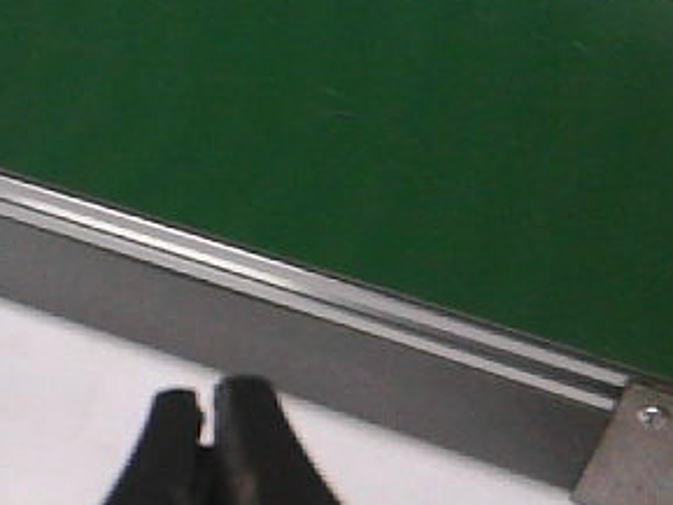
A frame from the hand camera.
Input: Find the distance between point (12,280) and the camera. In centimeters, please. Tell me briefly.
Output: Maybe 37.3 cm.
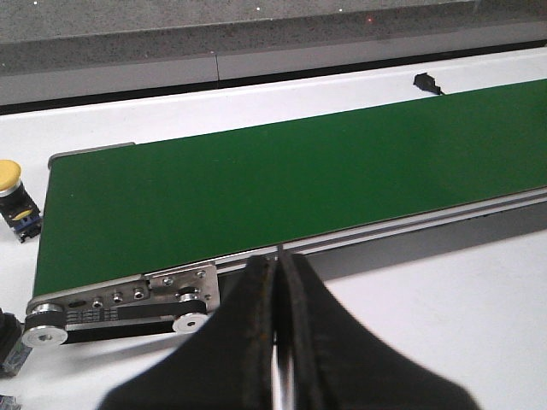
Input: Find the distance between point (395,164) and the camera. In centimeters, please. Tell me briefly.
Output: Maybe 38.8 cm.
